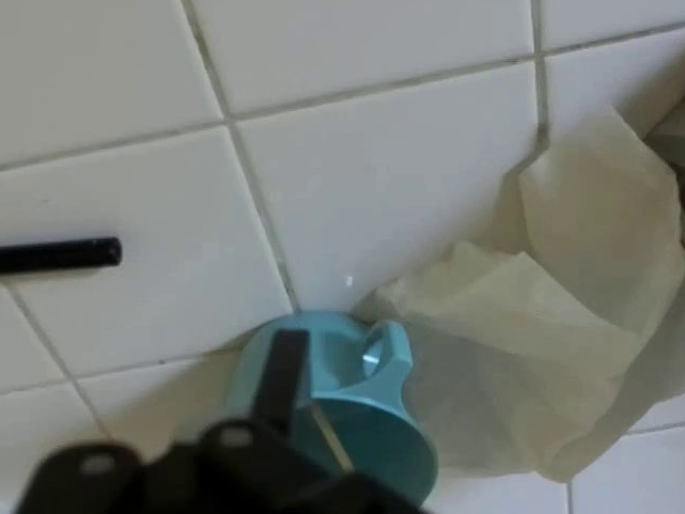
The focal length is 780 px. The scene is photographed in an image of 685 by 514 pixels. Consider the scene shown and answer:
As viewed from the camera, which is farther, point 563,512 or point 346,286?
point 563,512

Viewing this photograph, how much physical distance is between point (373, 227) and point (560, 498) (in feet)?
0.73

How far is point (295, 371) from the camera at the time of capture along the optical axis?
13.8cm

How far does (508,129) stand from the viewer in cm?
28.5

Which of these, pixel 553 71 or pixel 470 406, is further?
pixel 470 406

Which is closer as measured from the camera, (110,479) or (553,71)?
(110,479)

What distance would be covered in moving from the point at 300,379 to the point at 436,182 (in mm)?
175

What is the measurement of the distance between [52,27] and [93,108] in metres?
0.03

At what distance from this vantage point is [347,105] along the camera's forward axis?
0.28 metres

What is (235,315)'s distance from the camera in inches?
13.38

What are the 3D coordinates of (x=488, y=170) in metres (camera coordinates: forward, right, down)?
(0.295, 0.056, -0.033)

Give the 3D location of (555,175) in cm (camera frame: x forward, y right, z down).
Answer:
(28.6, 7.8, -3.0)

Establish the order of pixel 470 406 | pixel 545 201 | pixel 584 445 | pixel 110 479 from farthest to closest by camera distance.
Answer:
pixel 470 406 → pixel 584 445 → pixel 545 201 → pixel 110 479

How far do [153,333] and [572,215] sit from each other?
18.4 cm

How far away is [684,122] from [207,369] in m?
0.22

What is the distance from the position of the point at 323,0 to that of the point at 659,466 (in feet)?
1.02

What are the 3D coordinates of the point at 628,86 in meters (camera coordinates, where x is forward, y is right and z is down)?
(0.275, 0.101, -0.061)

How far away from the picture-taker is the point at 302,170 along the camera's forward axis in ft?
0.97

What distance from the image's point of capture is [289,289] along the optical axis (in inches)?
13.03

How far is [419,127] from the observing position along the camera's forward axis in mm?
284

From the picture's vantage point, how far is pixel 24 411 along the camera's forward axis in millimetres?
376

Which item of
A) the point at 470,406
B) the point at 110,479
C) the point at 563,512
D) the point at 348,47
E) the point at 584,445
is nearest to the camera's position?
the point at 110,479

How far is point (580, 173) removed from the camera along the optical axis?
280mm
